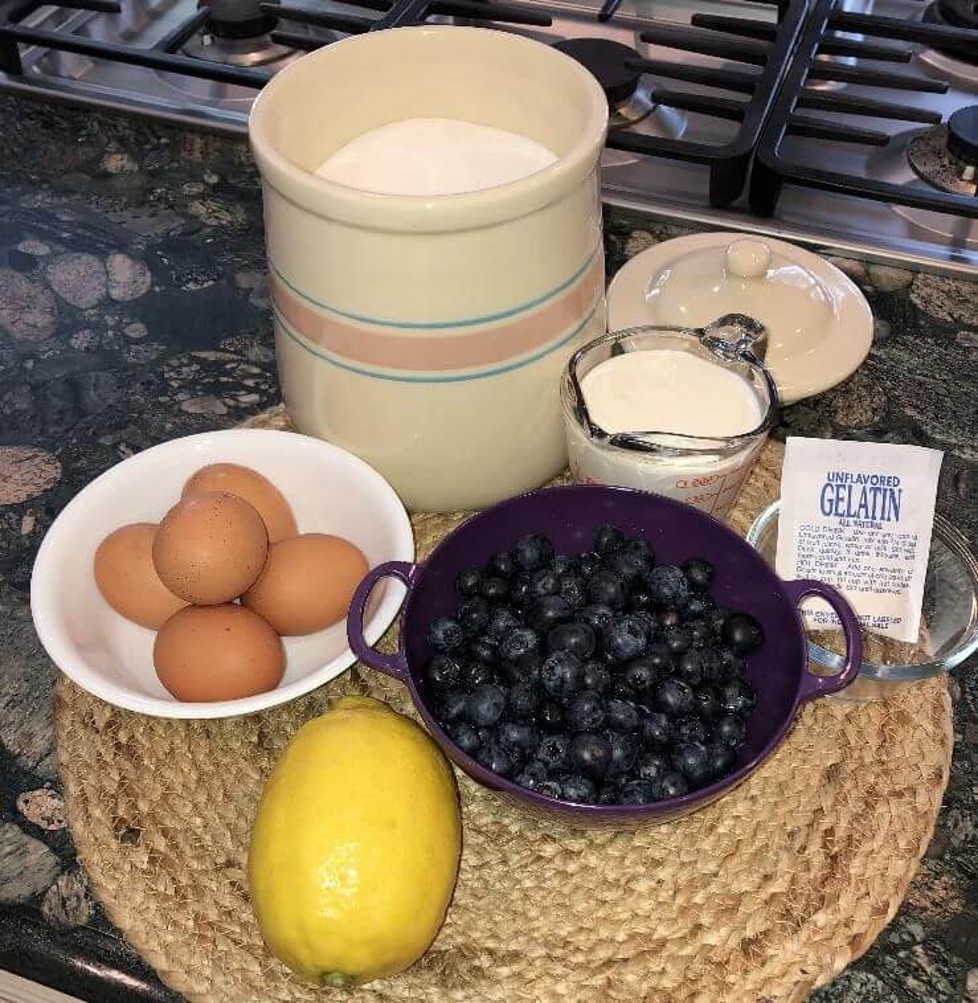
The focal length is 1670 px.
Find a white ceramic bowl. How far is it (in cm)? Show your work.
Location: (147, 500)
Edge pixels: (36, 622), (396, 498)
Size in the image = √((396 − 36)² + (622 − 498)²) = 381 px
Physical size ≈ 15.9 cm
Depth = focal length × physical size ÷ size in the image = 1670 × 15.9 ÷ 381 = 69.7 cm
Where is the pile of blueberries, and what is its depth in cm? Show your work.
Location: (593, 671)
Edge pixels: (429, 642), (752, 697)
Size in the image = √((752 − 429)² + (697 − 642)²) = 328 px
Physical size ≈ 12.5 cm
Depth = focal length × physical size ÷ size in the image = 1670 × 12.5 ÷ 328 = 63.6 cm
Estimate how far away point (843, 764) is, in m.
0.665
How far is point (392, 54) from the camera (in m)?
0.700
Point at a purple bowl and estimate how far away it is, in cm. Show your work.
Location: (670, 545)
Edge pixels: (360, 585), (860, 656)
Size in the image = √((860 − 360)² + (656 − 585)²) = 505 px
Physical size ≈ 20.1 cm
Depth = focal length × physical size ÷ size in the image = 1670 × 20.1 ÷ 505 = 66.5 cm
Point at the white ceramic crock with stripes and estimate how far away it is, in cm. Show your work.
Location: (433, 269)
Edge pixels: (421, 31), (449, 507)
Size in the image = √((449 − 421)² + (507 − 31)²) = 477 px
Physical size ≈ 19.2 cm
Depth = focal length × physical size ÷ size in the image = 1670 × 19.2 ÷ 477 = 67.2 cm
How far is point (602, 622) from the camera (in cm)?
64.2
